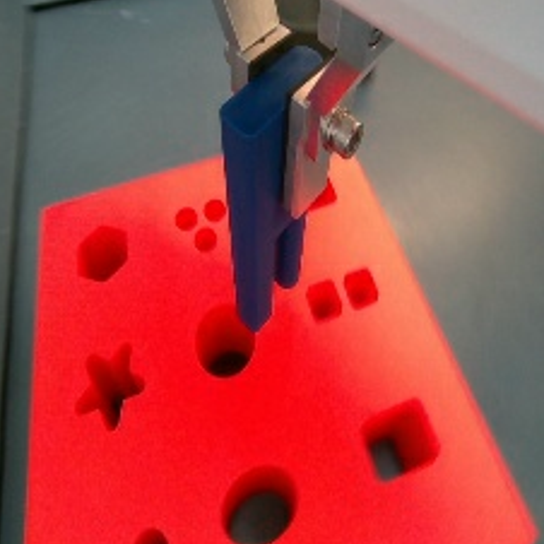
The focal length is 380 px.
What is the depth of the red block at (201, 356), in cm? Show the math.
Physical size ~ 23.7 cm
Edge pixels: (37, 356), (451, 356)
Size in the image = 451 - 37 = 414 px
Distance = focal length * physical size / size in the image = 380 * 23.7 / 414 = 21.8 cm
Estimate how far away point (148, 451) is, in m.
0.191
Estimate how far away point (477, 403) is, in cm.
25.2
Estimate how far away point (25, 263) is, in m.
0.304
